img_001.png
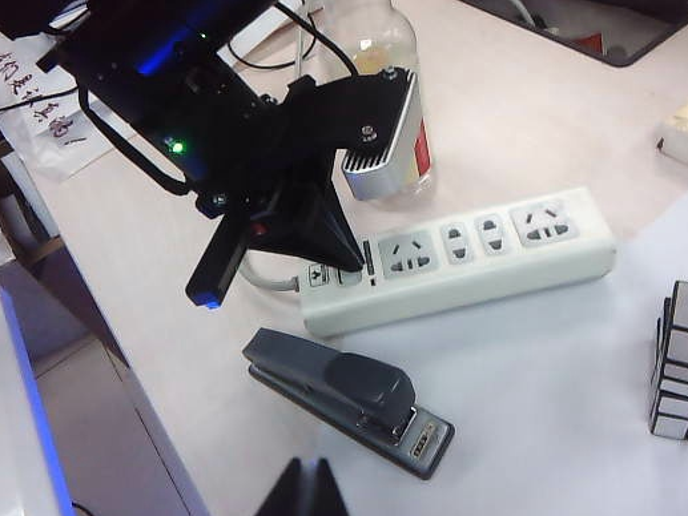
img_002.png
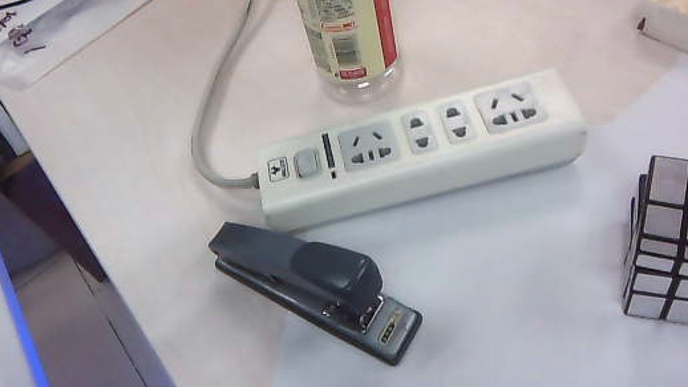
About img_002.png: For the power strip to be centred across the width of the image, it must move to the left.
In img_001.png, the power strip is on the right.
